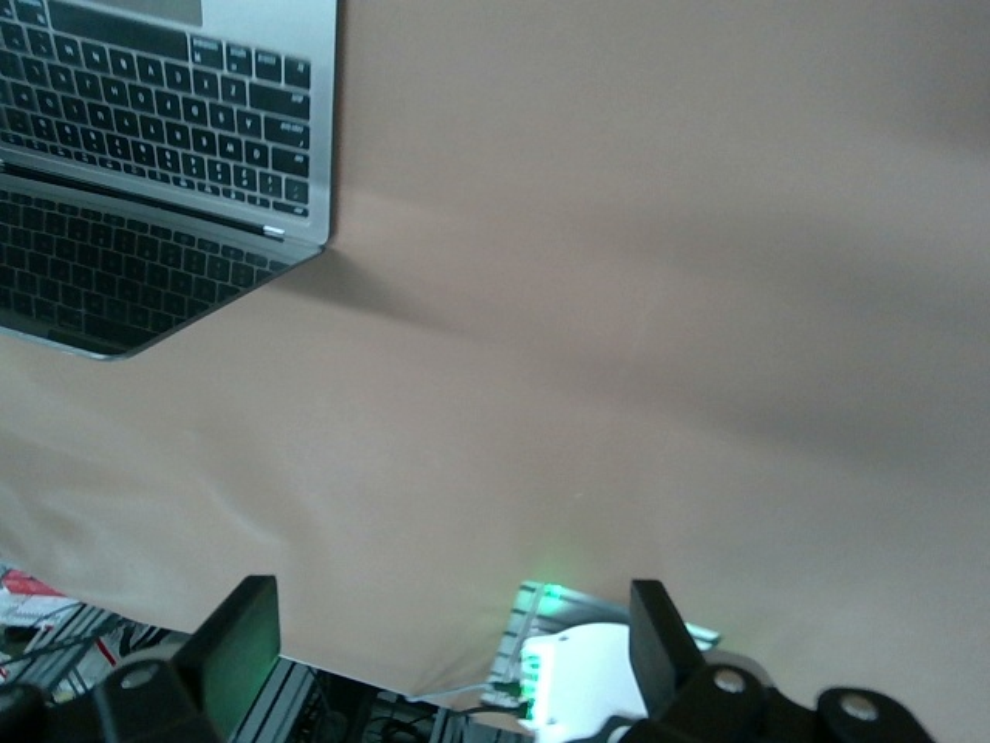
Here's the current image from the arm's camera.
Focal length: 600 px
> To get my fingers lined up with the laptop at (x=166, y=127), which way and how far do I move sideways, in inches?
8 left
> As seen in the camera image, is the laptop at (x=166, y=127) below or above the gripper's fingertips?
above
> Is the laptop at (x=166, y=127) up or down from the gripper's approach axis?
up
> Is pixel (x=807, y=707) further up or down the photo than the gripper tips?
down
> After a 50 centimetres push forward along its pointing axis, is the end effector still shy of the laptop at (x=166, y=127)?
no
